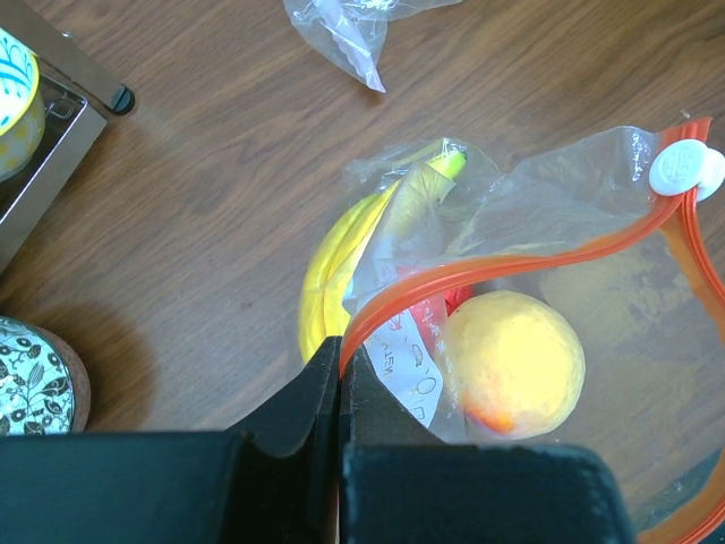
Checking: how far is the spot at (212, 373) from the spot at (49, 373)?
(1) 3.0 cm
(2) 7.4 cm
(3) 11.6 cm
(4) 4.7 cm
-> 3
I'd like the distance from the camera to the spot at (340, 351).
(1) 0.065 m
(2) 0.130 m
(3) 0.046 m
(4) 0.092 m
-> 2
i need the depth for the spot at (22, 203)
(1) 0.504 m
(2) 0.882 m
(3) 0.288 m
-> 3
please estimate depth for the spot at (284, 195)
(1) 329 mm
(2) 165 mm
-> 1
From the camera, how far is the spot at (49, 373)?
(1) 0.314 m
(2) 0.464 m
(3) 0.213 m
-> 1
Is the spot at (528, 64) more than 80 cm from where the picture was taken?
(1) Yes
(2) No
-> 2
